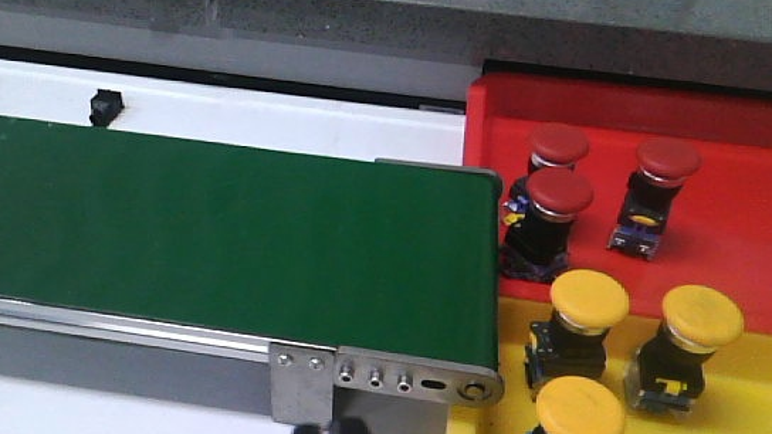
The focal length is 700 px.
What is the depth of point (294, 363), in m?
0.346
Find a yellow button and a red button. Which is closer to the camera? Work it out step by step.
Yellow button: pixel (579, 414), depth ≈ 30.5 cm
Red button: pixel (558, 189), depth ≈ 40.8 cm
Comparison: 30.5 < 40.8
Closer to the camera: yellow button
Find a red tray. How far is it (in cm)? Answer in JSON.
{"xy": [721, 241], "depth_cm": 49.0}
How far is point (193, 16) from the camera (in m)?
0.571
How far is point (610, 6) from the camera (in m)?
0.532
